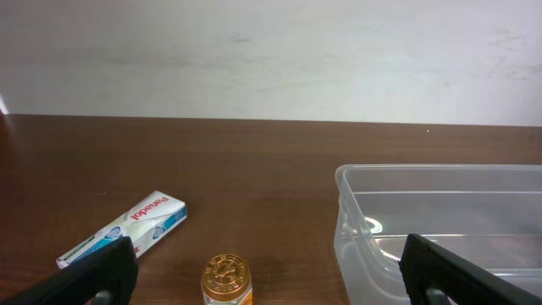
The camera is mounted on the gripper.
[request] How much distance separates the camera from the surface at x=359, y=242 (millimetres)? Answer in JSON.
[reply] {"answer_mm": 220}
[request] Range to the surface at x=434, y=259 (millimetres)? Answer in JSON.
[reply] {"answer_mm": 77}
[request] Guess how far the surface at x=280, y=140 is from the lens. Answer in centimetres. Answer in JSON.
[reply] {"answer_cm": 55.9}
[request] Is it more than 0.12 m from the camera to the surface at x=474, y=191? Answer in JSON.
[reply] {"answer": true}
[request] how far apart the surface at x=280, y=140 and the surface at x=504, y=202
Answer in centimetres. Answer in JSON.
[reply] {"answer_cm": 36.1}
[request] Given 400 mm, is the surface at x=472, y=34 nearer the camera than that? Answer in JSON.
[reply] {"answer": false}
